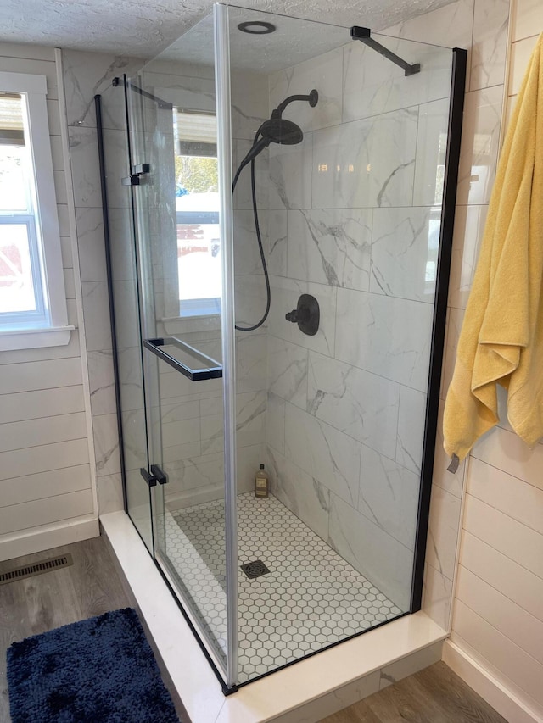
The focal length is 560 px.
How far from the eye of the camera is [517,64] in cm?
142

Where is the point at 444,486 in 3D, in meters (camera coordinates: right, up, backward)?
(0.57, -0.41, -1.83)

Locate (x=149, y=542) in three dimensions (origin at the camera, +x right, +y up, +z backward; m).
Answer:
(-0.52, -0.77, -2.37)

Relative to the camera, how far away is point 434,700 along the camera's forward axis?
1.78m

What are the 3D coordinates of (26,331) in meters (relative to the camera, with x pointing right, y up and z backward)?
(-1.01, 0.12, -2.30)

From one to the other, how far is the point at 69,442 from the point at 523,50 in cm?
222

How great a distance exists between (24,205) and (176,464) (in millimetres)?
1243

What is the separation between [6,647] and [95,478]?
78cm

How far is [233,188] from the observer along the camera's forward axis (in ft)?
4.57

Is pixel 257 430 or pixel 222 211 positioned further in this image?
pixel 257 430

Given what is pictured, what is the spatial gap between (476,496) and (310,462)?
1.97 feet

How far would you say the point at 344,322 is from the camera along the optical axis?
1884 mm

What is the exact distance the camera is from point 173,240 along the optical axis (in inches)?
67.5

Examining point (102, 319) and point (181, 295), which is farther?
point (102, 319)

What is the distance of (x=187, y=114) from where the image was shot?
4.92ft

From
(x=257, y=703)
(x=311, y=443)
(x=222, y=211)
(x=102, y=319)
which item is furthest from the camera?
(x=102, y=319)

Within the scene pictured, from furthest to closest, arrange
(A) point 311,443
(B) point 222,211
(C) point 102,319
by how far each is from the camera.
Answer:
(C) point 102,319
(A) point 311,443
(B) point 222,211

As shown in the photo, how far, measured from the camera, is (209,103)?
1371 mm

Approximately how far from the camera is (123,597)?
2238mm

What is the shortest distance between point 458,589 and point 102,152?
6.95 feet

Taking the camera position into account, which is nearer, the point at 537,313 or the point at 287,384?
the point at 537,313

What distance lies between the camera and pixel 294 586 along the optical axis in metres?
2.09

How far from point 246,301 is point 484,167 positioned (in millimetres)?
756
